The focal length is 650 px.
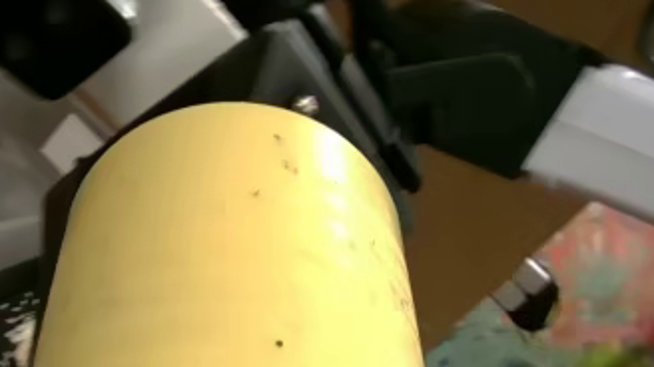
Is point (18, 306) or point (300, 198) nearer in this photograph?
point (300, 198)

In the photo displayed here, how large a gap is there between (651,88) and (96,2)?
217 millimetres

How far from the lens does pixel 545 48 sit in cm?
26.2

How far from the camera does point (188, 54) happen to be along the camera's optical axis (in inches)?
7.66

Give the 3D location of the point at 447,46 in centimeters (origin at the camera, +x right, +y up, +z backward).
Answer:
(4.3, 5.0, -25.4)

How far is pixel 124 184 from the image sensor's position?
0.324ft

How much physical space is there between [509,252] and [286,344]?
0.853 meters

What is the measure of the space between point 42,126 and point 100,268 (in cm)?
67.9

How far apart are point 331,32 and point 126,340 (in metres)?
0.137

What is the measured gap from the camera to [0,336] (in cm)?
48.7

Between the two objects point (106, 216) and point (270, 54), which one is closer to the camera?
point (106, 216)

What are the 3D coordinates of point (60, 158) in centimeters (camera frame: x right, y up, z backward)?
(-30.2, 2.9, -70.2)

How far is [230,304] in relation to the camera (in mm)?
80

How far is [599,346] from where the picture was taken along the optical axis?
2.378 m

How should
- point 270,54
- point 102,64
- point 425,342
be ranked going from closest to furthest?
point 270,54, point 102,64, point 425,342

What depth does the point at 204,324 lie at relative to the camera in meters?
0.078

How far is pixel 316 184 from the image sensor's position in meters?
0.100

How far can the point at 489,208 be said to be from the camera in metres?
0.881

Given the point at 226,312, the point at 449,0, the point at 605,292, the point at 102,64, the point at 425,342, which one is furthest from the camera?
the point at 605,292

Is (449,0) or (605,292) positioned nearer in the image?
(449,0)

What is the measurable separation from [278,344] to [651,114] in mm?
246

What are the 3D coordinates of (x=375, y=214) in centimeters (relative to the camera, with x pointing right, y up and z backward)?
(0.8, -0.5, -10.8)

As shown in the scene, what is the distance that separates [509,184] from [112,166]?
2.661 feet
